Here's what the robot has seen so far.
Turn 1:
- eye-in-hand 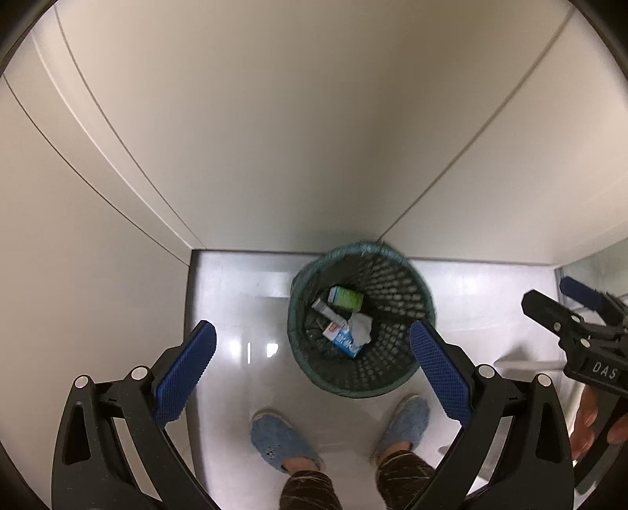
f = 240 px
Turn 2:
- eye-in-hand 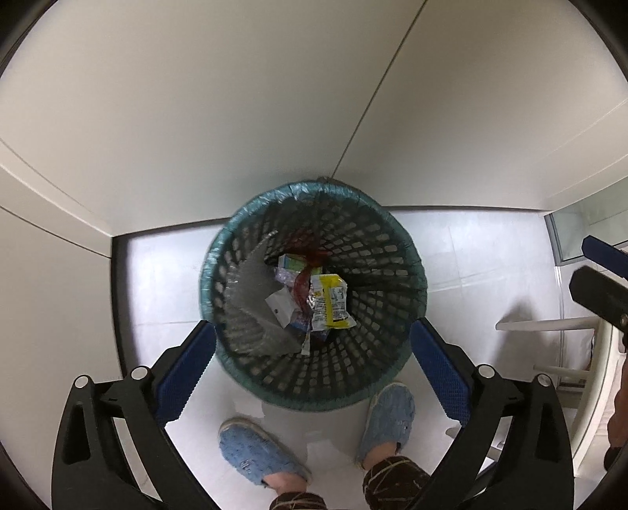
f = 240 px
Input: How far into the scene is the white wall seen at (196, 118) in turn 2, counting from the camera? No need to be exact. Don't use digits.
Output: Eighteen centimetres
